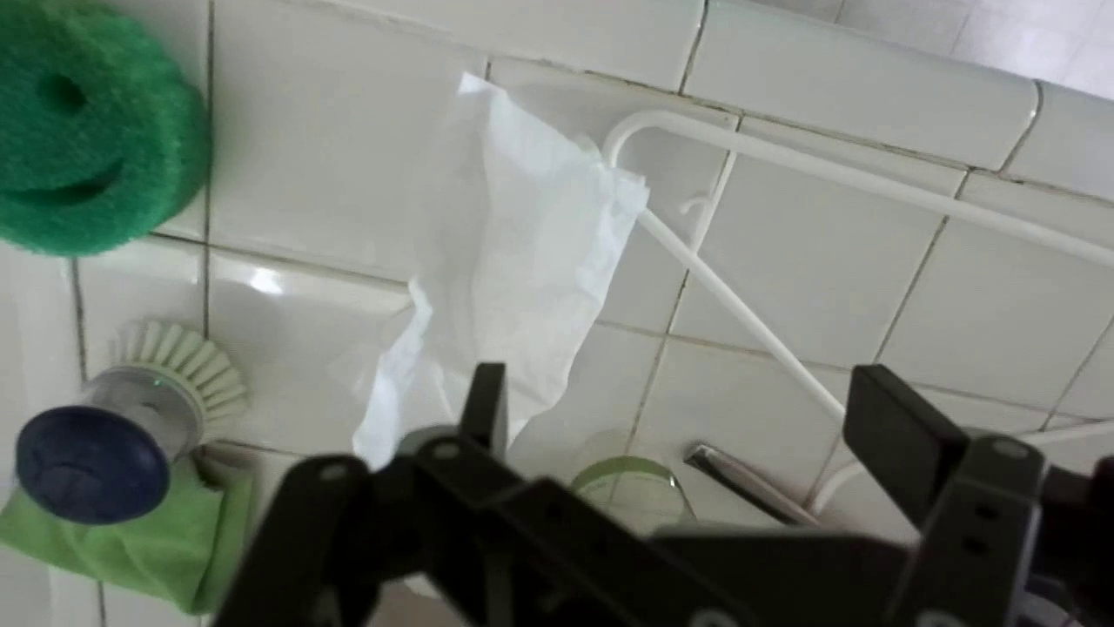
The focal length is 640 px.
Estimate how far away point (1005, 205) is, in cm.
29.9
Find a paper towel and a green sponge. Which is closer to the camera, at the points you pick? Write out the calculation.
Paper towel: at (540, 252), depth ≈ 29.9 cm
Green sponge: at (97, 131), depth ≈ 23.5 cm
Comparison: 23.5 < 29.9
Closer to the camera: green sponge
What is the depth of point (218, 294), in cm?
30.5
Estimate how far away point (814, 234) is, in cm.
30.1
